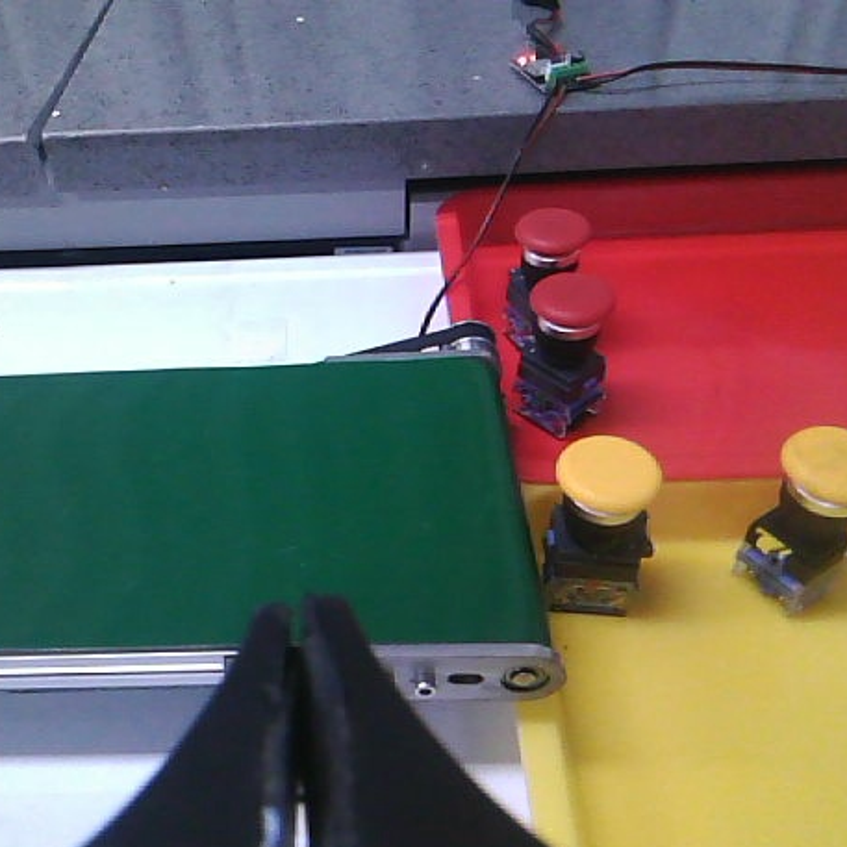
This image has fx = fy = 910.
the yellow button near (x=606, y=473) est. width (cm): 3.6
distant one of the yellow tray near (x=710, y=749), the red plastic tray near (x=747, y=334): red plastic tray
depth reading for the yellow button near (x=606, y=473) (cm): 34.0
